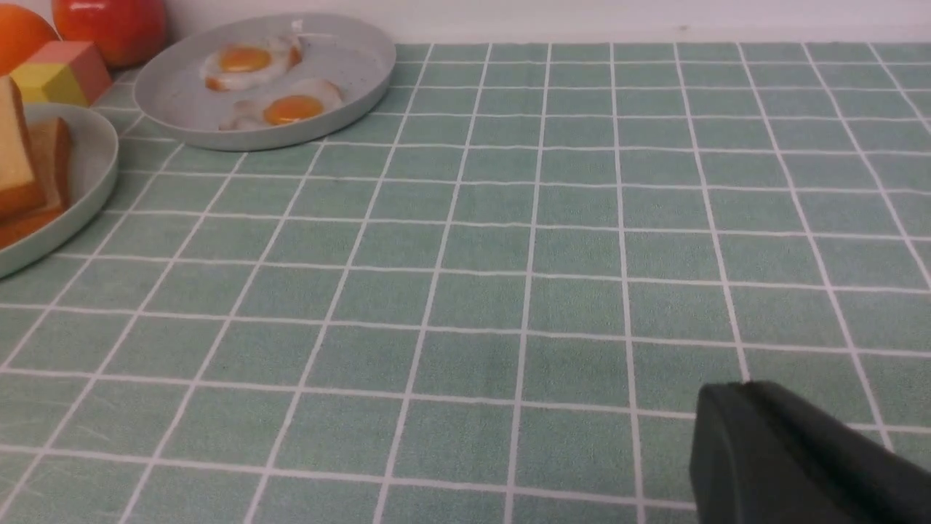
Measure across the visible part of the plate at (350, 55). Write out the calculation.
Real span: about 18.5 cm
Edge pixels: (136, 103), (394, 62)
Span in the image = sqrt((394 - 136)^2 + (103 - 62)^2) = 261 px
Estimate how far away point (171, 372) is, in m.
0.30
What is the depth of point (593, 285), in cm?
33.3
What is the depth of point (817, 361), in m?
0.29
